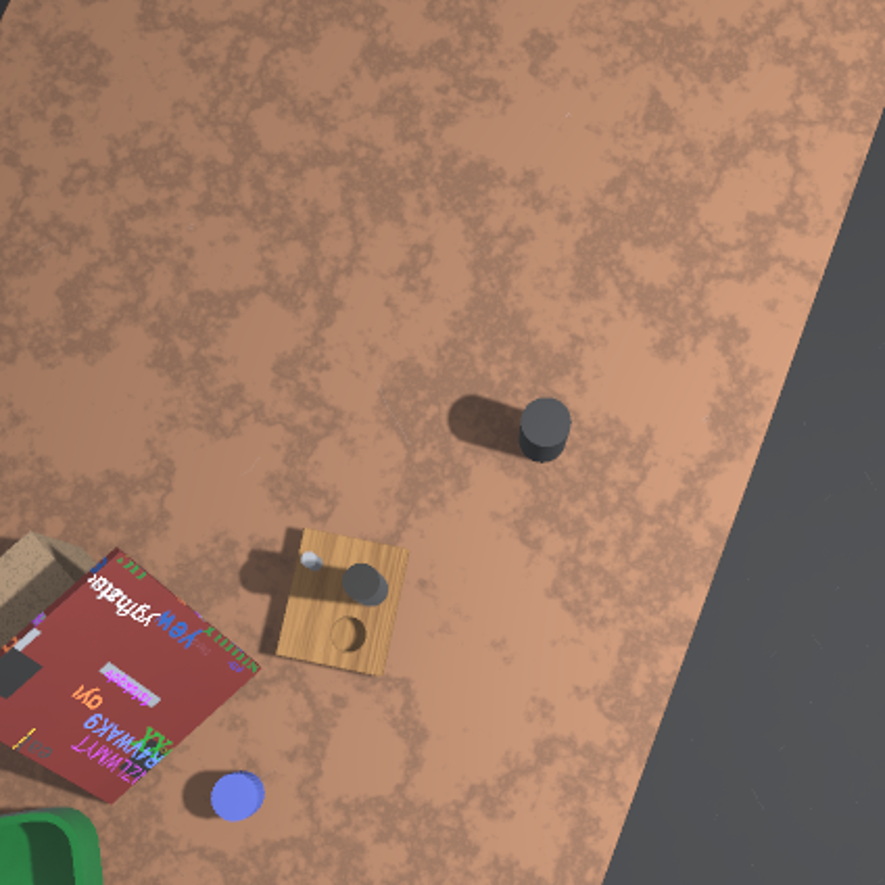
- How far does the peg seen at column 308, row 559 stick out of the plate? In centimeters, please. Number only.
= 3
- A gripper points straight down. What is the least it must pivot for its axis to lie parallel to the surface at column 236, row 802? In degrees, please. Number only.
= 90
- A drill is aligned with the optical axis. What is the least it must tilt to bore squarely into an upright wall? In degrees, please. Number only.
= 79
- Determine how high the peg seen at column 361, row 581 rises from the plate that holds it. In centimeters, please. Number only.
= 6
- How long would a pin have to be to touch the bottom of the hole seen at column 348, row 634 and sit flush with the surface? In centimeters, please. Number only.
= 1
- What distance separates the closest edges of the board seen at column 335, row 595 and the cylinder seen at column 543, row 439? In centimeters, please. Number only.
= 9
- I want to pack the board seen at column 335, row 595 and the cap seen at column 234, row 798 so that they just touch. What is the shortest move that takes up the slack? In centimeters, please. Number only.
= 7
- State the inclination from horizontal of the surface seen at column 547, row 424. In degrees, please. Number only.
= 0
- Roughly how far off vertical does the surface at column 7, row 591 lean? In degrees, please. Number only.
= 90
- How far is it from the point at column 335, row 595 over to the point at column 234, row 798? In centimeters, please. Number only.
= 13
